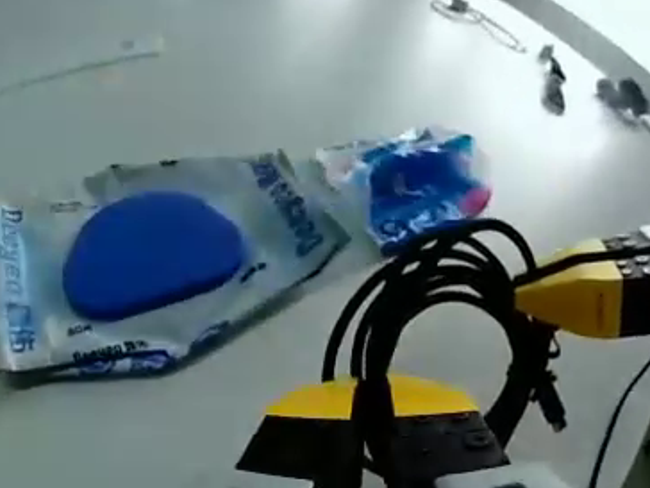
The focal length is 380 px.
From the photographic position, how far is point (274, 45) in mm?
414

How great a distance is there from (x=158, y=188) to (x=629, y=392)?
1.317 feet

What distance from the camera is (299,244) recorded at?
22.7 cm

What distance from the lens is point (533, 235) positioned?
12.49 inches

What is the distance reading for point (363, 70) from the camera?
427 mm

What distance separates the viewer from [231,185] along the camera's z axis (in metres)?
0.248

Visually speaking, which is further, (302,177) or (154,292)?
(302,177)

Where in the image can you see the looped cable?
[440,295]

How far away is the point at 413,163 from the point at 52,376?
0.935 ft

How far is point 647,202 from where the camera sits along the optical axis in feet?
1.523

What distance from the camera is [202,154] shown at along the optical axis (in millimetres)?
274

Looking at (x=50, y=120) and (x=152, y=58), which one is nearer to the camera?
(x=50, y=120)

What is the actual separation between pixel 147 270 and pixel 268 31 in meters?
0.381

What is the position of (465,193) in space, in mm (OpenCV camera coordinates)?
(121, -42, 309)

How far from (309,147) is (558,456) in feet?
0.996

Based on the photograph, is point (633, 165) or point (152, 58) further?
point (633, 165)

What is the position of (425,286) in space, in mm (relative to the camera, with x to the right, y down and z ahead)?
(41, 18, 150)

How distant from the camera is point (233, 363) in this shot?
0.189 meters
